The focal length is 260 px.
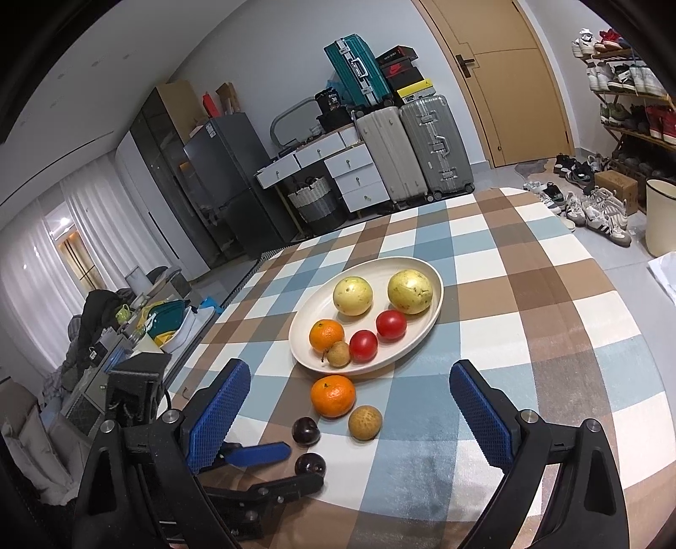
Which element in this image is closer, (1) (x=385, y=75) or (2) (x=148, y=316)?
(2) (x=148, y=316)

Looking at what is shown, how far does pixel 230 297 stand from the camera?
223.3 cm

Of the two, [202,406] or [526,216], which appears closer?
[202,406]

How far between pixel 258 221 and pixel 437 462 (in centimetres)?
259.1

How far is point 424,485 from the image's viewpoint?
142 mm

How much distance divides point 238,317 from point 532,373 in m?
0.51

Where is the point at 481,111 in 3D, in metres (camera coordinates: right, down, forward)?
(1.172, -1.618, 1.674)

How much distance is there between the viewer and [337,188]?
218.4 cm

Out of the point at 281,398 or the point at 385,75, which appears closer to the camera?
the point at 281,398

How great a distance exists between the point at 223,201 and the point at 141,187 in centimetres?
177.9

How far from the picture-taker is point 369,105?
1.55m

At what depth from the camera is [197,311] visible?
3.200 ft

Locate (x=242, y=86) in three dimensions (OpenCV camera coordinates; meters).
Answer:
(-1.157, -2.213, 1.944)

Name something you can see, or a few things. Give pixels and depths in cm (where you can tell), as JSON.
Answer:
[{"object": "shoe rack", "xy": [634, 106]}, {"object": "cream plate", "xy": [407, 340]}, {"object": "brown round fruit", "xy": [364, 422], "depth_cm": 18.5}]

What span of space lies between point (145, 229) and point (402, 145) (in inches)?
146.80

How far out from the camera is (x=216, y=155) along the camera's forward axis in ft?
6.54

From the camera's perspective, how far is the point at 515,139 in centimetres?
173.6

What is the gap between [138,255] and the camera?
2.83 m
